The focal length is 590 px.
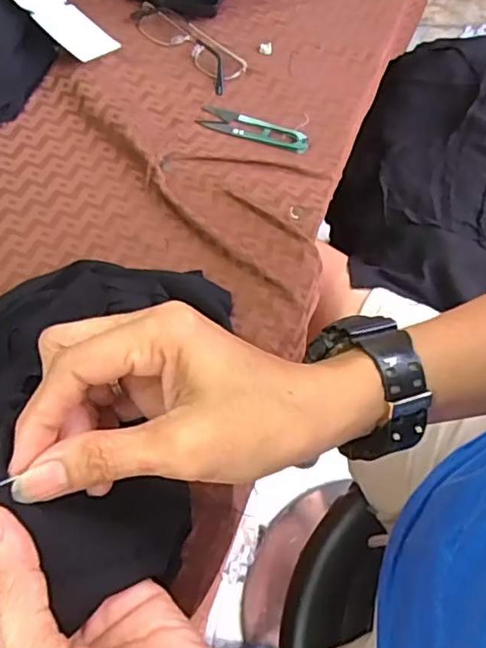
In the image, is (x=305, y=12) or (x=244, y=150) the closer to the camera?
(x=244, y=150)

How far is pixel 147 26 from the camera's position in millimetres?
564

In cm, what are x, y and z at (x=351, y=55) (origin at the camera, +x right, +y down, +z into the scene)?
(10.9, -27.0, 54.9)

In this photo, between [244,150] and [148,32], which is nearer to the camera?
[244,150]

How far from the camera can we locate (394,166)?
63.5cm

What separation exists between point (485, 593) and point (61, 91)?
499 millimetres

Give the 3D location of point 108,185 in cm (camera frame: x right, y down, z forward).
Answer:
(-11.1, -12.0, 49.3)

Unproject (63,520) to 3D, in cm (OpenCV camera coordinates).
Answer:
(-6.8, 7.4, 24.7)

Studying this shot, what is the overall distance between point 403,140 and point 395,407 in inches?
18.61

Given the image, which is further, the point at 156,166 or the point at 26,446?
the point at 156,166

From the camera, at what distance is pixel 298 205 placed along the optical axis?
48.8 centimetres

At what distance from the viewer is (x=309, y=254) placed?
18.58 inches

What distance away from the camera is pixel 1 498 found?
0.233 m

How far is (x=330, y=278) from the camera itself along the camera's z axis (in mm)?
582

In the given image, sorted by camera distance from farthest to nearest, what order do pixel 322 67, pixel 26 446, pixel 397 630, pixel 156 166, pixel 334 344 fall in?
pixel 322 67 → pixel 156 166 → pixel 397 630 → pixel 334 344 → pixel 26 446

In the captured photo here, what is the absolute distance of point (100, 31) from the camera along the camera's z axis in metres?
0.538

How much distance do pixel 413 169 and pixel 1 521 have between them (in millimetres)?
538

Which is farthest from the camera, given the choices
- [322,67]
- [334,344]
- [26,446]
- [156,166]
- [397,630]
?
[322,67]

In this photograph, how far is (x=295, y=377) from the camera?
0.837 ft

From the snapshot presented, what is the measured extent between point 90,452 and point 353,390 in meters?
0.111

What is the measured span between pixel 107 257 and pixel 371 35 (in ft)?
1.144

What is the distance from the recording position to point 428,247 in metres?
0.581

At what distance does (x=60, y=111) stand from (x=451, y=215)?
39.3 centimetres
